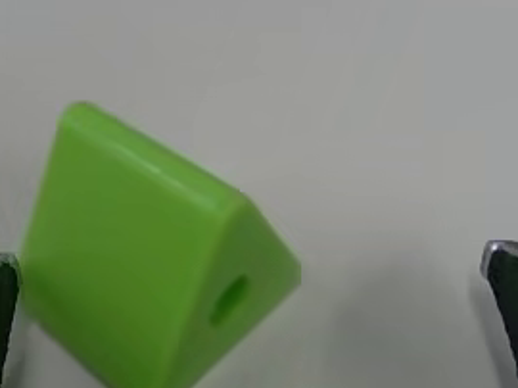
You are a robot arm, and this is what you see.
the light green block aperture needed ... 38 mm.
